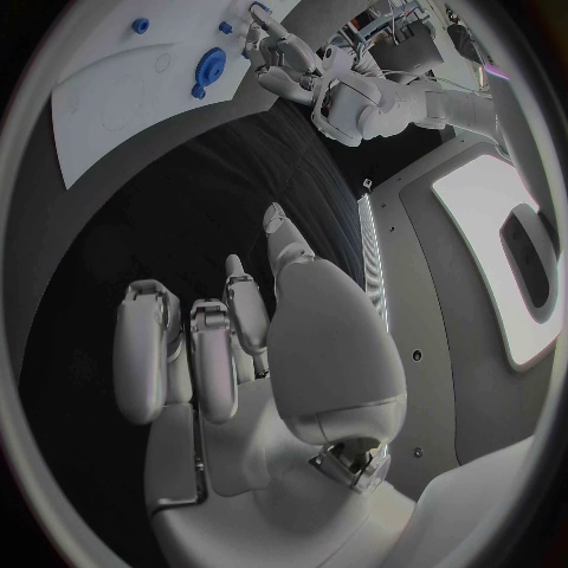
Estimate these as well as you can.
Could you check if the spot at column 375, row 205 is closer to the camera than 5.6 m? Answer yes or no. Yes.
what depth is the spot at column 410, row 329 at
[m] 1.13 m.
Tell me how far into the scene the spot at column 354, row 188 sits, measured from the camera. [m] 2.77 m.
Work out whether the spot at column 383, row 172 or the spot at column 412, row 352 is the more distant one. The spot at column 383, row 172.
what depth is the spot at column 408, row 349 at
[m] 1.06 m.
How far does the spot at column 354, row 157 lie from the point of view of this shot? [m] 2.36 m.
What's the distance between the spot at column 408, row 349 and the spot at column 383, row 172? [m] 2.60 m.
